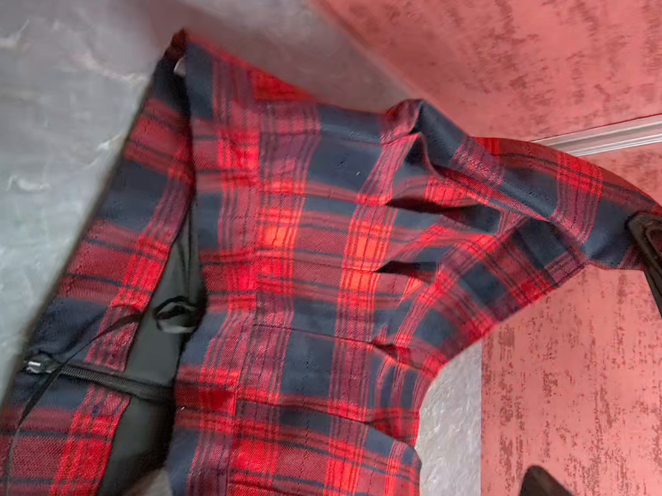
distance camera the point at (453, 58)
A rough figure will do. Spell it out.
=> forty-eight centimetres
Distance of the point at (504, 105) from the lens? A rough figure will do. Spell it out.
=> fifty-nine centimetres
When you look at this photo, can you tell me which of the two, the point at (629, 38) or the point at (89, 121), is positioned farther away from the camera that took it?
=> the point at (629, 38)
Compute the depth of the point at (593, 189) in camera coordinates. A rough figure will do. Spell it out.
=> twenty-nine centimetres
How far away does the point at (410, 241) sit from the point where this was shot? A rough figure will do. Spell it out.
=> thirty centimetres
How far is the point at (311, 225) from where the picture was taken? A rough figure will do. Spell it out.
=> twenty-seven centimetres
